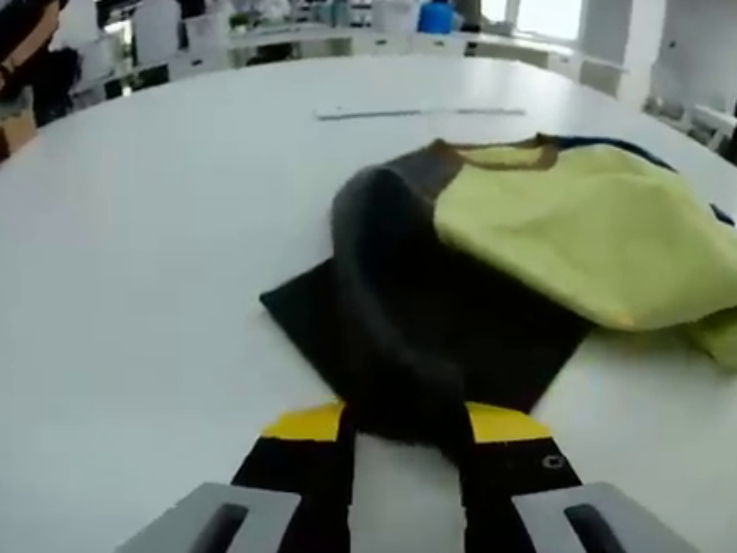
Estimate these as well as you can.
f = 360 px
Q1. Estimate the distance that separates the surface at x=326, y=435 and the dark template at x=355, y=322. [inches]
A1. 2.5 inches

Q2. Can you tell how far the white table at x=102, y=297 is from the camera in inches?
A2. 6.8 inches

Q3. What's the distance to the surface at x=113, y=338 from the camera position in inches?
A3. 5.9 inches

Q4. Compute the depth of the dark template at x=355, y=322 in camera coordinates. [inches]
A4. 5.9 inches

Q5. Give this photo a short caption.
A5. Gripper handling a garment on a white table

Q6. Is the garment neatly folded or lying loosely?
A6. It is lying loosely and partly bunched up, not neatly folded.

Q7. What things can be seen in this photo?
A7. A two-jawed gripper with yellow tips, a yellow-green and dark grey garment, a flat black sheet, a white table and a blurry room behind it.

